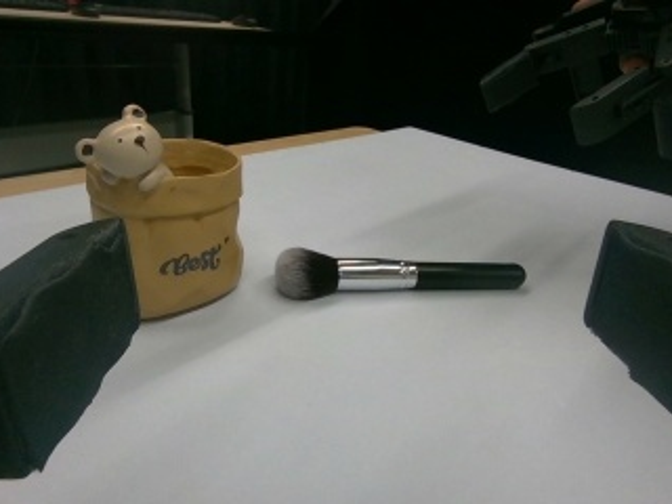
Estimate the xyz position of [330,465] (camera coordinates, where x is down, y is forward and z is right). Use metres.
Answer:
(0.081, 0.173, -0.002)

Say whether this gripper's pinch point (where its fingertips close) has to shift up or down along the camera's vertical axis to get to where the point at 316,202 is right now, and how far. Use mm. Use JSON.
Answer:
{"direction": "up", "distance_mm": 47}

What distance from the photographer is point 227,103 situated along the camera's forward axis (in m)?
2.34

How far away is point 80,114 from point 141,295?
5.738ft

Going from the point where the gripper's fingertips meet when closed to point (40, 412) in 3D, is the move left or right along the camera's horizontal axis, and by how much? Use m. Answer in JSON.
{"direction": "left", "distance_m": 0.050}

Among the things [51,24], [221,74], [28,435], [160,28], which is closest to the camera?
[28,435]

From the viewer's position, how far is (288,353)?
22.8 centimetres

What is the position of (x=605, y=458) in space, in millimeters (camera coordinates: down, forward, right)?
(86, 189, 112)

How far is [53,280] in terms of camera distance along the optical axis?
67 mm

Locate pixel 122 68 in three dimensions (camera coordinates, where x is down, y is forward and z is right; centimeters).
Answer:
(-68.6, 167.9, -79.5)

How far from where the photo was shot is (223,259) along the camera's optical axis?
0.25 m

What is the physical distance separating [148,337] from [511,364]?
18.7cm

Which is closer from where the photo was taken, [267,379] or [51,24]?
[267,379]

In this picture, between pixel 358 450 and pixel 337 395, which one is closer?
pixel 358 450

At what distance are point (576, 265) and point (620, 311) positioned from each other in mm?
300

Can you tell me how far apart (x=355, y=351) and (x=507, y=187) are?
13.87 inches

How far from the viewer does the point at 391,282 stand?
0.930 ft

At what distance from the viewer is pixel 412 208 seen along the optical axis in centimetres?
42.5

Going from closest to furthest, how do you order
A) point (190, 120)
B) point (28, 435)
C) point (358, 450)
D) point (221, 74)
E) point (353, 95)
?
point (28, 435) < point (358, 450) < point (353, 95) < point (190, 120) < point (221, 74)

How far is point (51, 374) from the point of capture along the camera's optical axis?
2.56 inches

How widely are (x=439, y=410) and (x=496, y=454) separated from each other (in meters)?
0.03

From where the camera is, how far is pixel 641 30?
0.862 feet

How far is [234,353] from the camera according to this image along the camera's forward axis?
0.22 meters

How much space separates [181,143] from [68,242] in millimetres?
203

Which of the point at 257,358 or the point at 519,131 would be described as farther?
the point at 519,131

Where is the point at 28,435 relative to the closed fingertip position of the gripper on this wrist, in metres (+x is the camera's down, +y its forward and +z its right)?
(0.023, -0.051, -0.050)

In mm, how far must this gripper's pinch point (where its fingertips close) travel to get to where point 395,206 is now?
319
